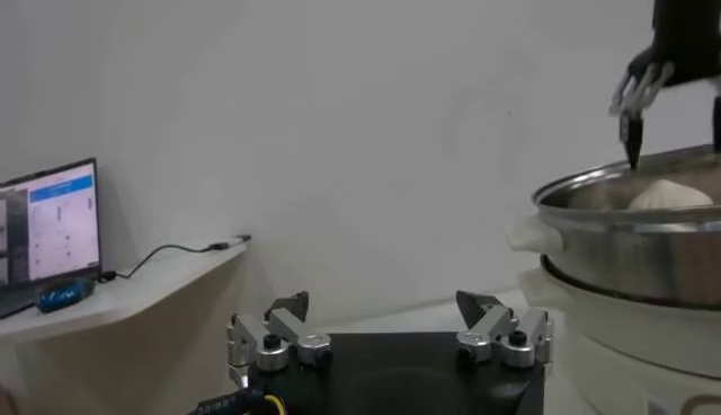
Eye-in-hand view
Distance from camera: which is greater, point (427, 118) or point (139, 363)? point (139, 363)
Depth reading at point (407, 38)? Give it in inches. 26.1 inches
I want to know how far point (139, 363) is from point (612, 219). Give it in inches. 38.3 inches
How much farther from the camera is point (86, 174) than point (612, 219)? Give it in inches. 19.3 inches
